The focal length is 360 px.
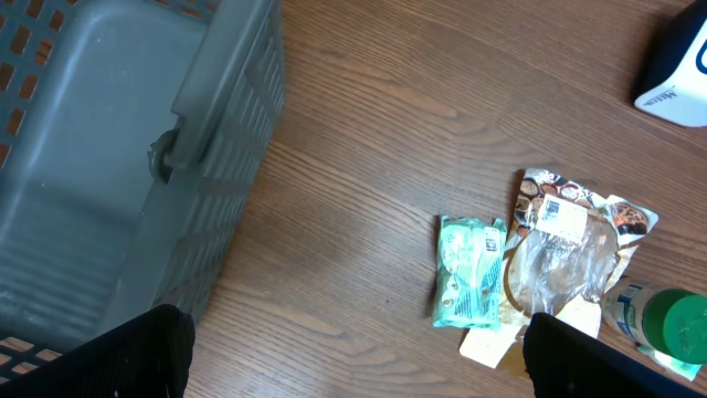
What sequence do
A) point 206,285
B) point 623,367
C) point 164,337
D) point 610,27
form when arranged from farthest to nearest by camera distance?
1. point 610,27
2. point 206,285
3. point 164,337
4. point 623,367

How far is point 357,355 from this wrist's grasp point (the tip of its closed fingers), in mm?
342

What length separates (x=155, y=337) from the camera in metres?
0.08

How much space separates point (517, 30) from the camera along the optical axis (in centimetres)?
42.0

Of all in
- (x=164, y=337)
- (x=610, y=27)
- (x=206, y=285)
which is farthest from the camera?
(x=610, y=27)

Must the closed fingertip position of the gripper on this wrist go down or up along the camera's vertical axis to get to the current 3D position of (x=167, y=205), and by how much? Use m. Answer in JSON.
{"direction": "up", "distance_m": 0.031}

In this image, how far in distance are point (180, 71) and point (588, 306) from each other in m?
0.51

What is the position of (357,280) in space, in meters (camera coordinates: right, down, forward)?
(0.003, 0.091, 0.408)

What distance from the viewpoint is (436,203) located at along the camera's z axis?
412 mm

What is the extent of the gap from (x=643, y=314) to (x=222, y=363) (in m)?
0.44

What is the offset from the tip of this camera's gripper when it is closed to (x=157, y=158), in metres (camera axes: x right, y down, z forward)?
(-0.087, -0.052, 0.064)

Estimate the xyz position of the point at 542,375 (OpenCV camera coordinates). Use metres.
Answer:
(0.046, 0.043, 0.087)

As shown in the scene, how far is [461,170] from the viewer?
16.31 inches

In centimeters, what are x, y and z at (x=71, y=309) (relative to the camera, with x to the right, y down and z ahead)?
(-29.4, 11.3, 36.8)

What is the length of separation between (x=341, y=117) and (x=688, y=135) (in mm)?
416

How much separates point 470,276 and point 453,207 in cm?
8.0

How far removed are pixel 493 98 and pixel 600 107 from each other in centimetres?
13.1

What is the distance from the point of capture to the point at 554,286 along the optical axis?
0.39 m

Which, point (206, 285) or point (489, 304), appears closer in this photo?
point (206, 285)

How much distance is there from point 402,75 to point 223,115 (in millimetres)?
286

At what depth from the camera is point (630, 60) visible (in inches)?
16.73

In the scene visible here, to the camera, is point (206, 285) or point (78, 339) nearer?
point (206, 285)

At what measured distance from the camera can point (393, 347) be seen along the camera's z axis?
408 mm

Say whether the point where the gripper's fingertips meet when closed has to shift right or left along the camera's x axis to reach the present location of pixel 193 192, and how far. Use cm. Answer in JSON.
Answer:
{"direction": "left", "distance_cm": 7.6}

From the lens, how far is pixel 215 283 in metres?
0.40

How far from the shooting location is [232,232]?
0.38 metres

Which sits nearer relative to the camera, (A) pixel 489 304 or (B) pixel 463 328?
(A) pixel 489 304
